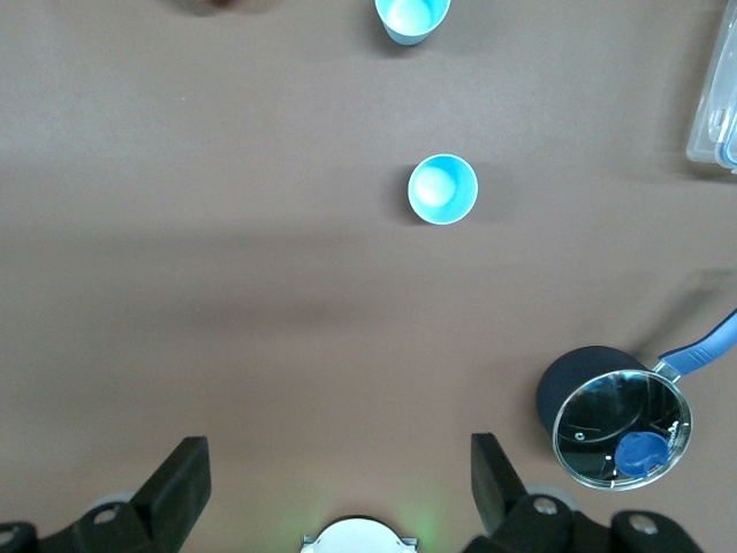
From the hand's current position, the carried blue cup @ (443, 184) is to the right.
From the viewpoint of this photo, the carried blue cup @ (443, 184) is 55.4 cm away.
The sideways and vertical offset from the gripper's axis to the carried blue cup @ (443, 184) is 10.5 cm right and 12.9 cm up.
